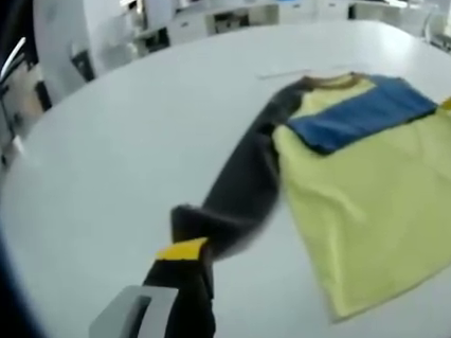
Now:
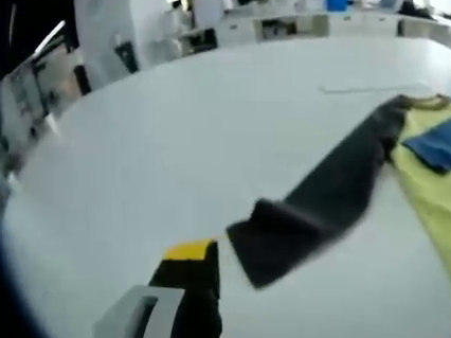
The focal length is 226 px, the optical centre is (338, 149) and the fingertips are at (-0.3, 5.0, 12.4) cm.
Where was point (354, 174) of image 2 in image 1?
[256, 163]
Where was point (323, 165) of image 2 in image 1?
[232, 158]
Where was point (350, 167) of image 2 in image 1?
[252, 156]
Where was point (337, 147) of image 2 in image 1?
[244, 136]
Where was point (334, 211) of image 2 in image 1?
[247, 201]
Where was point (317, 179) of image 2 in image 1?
[227, 174]
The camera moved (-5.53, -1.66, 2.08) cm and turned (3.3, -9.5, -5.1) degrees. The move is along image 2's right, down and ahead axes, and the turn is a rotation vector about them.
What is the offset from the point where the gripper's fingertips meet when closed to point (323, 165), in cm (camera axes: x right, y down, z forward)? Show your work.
Same point in image 1: (232, 158)
Lens distortion: too large to triangulate
Estimated depth ≈ 30.9 cm
Right of the camera = (x − centre x) × depth / focal length = (323 − 338) × 30.9 / 226 = -2.1 cm
Down from the camera = (y − centre y) × depth / focal length = (165 − 149) × 30.9 / 226 = 2.2 cm
Offset = (right, down, depth) − fingertips = (-2.1, 2.2, 30.9) − (-0.3, 5.0, 12.4) = (-1.8, -2.8, 18.5) cm
Between the fingers? no
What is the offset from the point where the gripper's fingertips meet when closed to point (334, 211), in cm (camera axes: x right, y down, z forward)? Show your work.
Same point in image 1: (247, 201)
Lens distortion: too large to triangulate
Estimated depth ≈ 25.5 cm
Right of the camera ≈ -0.6 cm
Down from the camera ≈ 7.2 cm
Offset = (right, down, depth) − fingertips = (-0.6, 7.2, 25.5) − (-0.3, 5.0, 12.4) = (-0.3, 2.2, 13.1) cm
Between the fingers? no
